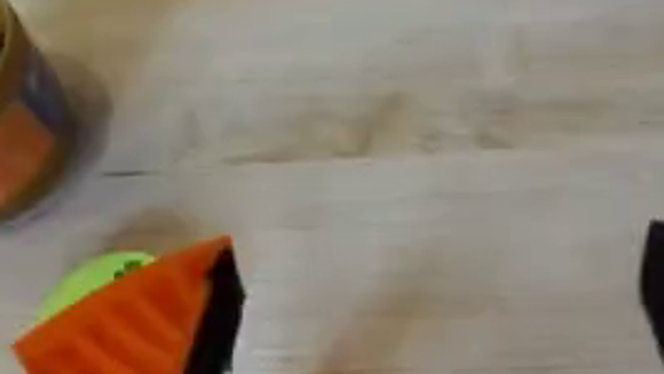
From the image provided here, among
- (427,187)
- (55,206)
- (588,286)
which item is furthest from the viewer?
(55,206)

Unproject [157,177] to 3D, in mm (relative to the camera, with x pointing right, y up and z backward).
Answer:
(-105, 6, -565)

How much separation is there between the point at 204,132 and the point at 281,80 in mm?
58

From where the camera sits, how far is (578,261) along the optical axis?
476 mm

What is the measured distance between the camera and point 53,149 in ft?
1.85

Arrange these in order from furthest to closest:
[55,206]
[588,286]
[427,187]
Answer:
[55,206] > [427,187] > [588,286]

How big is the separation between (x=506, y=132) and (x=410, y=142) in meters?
0.06

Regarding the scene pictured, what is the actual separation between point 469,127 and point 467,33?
0.07m

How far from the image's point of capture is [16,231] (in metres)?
0.57

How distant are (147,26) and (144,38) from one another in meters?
0.01

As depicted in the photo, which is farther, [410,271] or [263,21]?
[263,21]

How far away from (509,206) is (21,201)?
290 mm

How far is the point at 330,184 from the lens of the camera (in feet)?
1.76

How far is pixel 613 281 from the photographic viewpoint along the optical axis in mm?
466

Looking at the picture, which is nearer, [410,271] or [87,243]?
[410,271]

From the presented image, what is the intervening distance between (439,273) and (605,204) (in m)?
0.10

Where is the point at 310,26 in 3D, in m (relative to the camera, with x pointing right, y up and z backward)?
(-0.013, 0.106, -0.601)

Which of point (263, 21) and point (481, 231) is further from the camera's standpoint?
point (263, 21)

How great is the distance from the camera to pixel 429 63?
1.851ft

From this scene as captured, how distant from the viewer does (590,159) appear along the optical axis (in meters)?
0.51

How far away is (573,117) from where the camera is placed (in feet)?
1.71

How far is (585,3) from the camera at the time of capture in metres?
0.56

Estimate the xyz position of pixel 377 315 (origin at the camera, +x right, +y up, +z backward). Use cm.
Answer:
(2.5, -6.9, -48.6)
